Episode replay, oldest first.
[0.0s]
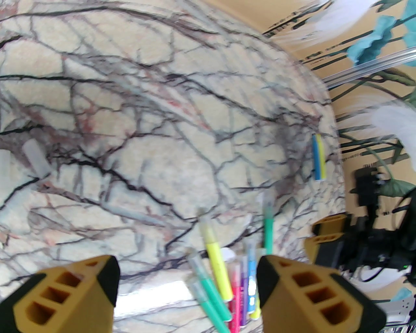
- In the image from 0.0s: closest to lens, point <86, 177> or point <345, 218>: point <86, 177>
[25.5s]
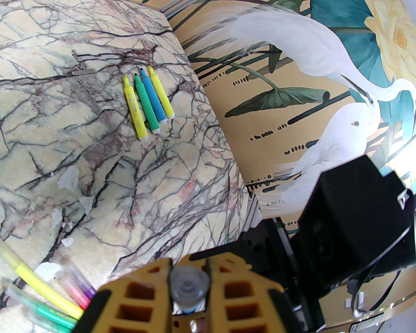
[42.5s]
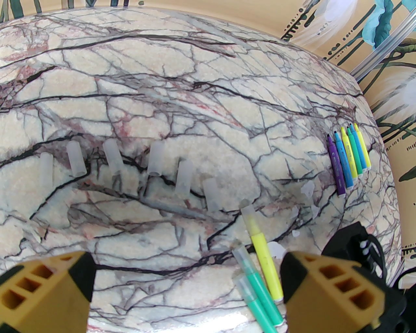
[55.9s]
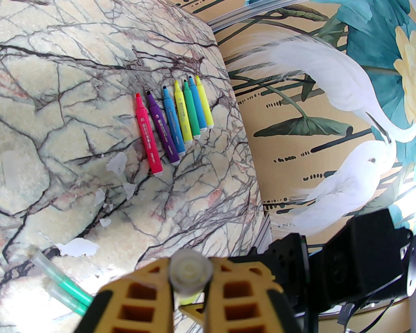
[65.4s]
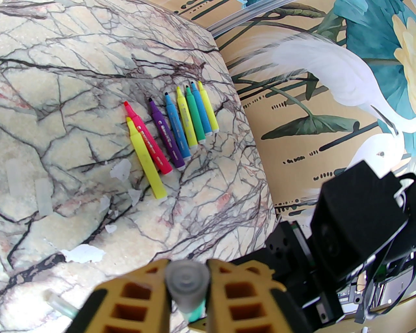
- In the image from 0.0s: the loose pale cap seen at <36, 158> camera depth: 0.164 m
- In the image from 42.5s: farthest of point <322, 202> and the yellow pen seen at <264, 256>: point <322, 202>
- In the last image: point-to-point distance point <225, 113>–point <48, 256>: 0.503 m
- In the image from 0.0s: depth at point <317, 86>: 0.592 m
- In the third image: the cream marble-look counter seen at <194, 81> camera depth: 0.296 m
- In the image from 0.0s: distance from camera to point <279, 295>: 0.064 m
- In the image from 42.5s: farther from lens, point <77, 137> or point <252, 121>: point <252, 121>
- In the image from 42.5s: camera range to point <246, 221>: 0.233 m
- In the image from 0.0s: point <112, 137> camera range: 0.212 m
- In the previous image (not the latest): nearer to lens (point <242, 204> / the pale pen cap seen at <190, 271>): the pale pen cap seen at <190, 271>
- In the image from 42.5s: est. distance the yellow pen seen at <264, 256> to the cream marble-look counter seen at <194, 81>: 0.248 m
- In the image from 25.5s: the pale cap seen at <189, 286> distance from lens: 0.065 m
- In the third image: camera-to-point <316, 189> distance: 0.295 m
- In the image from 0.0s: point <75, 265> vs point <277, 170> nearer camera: point <75, 265>
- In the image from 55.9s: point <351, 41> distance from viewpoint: 0.465 m
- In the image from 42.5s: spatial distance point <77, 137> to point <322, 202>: 0.355 m
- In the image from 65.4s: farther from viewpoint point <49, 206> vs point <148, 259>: point <148, 259>
